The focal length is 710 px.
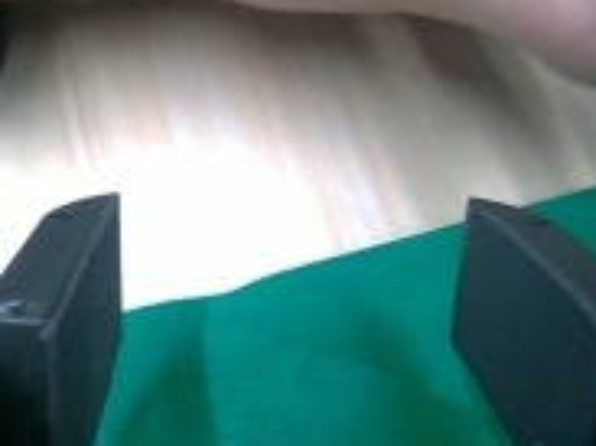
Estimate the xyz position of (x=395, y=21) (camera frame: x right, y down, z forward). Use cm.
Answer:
(2.6, -5.5, 19.3)

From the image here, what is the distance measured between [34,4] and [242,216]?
95mm

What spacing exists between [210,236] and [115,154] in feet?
0.110

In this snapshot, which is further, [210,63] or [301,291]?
[210,63]

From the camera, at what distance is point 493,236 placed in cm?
9.4

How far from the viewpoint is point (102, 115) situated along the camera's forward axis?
17.5cm

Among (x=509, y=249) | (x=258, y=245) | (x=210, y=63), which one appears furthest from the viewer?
(x=210, y=63)

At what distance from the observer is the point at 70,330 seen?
0.242 feet

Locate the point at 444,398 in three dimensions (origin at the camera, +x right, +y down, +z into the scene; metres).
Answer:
(0.026, 0.032, 0.133)

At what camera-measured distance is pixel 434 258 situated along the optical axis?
5.91 inches

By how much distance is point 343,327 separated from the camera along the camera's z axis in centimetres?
14.2

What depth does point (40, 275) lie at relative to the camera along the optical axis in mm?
76

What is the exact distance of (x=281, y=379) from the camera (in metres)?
0.136

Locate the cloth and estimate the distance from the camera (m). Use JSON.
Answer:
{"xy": [314, 428], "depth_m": 0.130}

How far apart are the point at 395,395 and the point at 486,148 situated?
67mm

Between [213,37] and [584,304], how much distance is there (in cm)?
13.8

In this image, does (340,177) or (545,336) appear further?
(340,177)

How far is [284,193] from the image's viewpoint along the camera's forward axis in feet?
0.539
